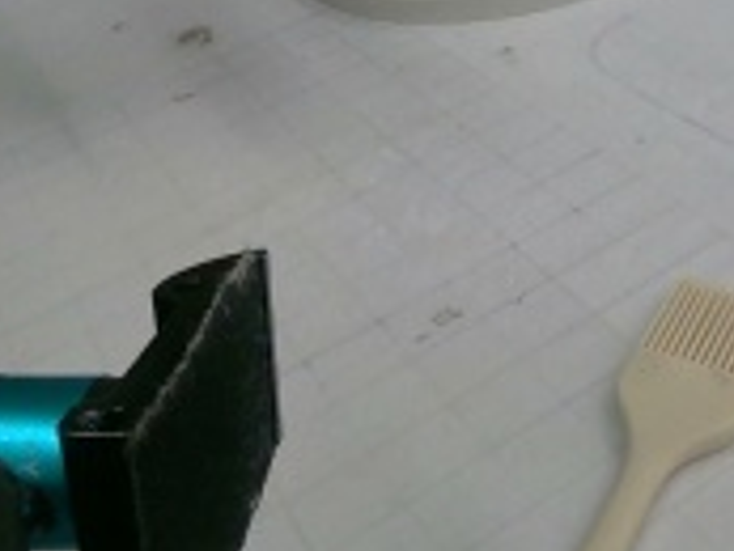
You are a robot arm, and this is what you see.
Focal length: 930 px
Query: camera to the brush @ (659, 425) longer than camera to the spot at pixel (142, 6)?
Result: no
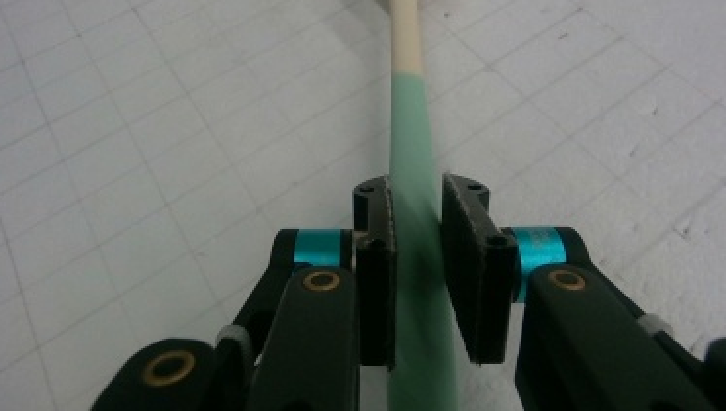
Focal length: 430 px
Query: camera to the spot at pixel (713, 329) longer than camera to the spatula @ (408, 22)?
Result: no
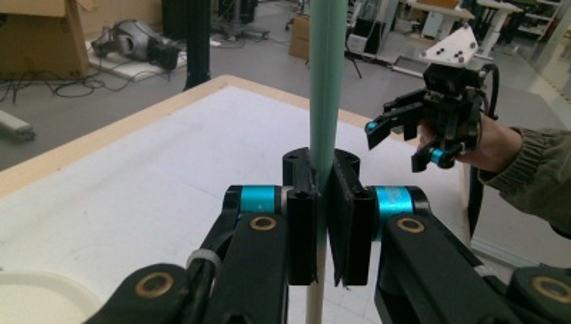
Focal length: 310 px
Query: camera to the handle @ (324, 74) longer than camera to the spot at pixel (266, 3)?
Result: no
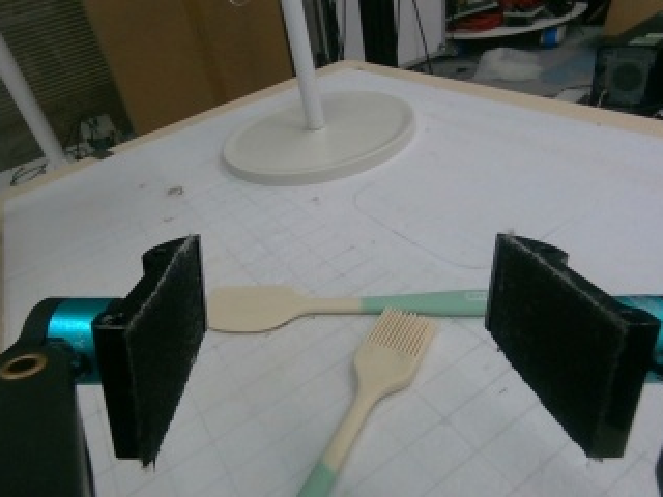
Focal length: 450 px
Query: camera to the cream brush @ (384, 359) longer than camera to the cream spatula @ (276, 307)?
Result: no
